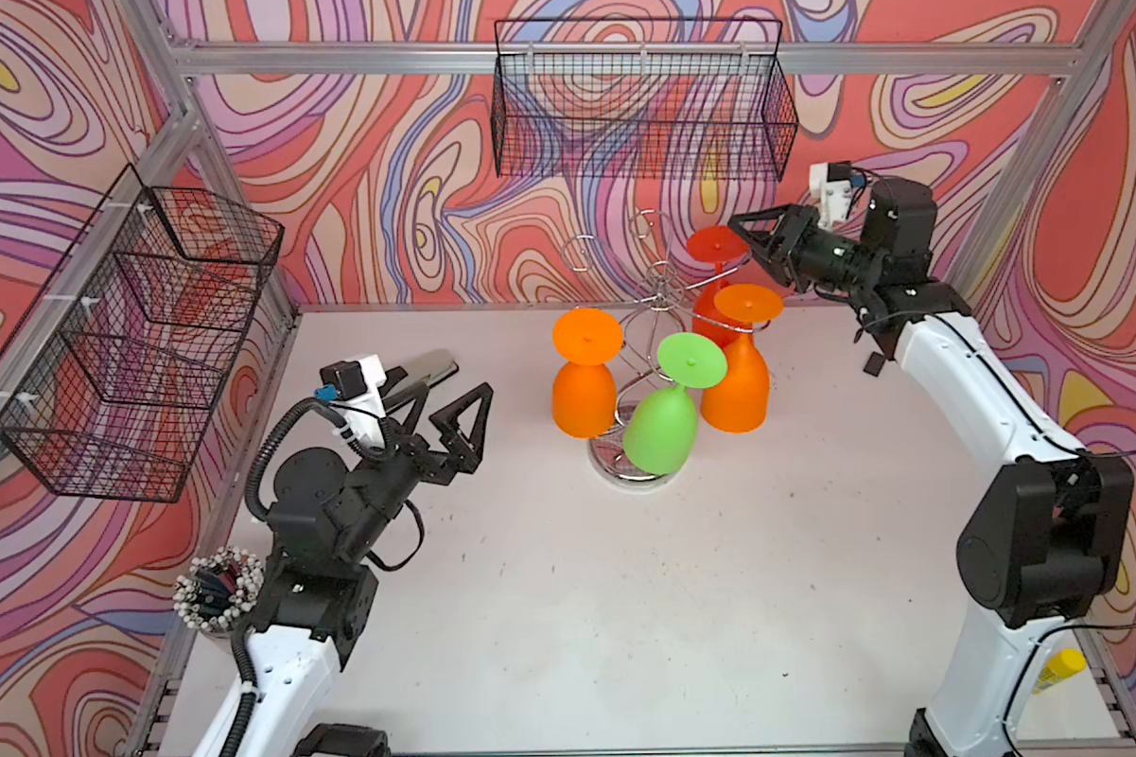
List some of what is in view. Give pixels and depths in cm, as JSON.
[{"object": "green plastic wine glass", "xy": [658, 438], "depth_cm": 79.4}, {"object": "chrome wire glass rack", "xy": [640, 245], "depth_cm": 119.9}]
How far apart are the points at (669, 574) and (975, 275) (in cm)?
77.8
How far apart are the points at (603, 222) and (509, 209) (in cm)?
15.9
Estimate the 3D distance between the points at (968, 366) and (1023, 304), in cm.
61.2
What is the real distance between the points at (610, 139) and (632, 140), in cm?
3.3
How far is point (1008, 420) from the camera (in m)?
0.549
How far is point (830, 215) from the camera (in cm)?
79.6
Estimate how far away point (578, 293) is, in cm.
127.0
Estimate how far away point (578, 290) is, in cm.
126.7
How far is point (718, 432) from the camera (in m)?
0.853
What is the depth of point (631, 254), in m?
1.209
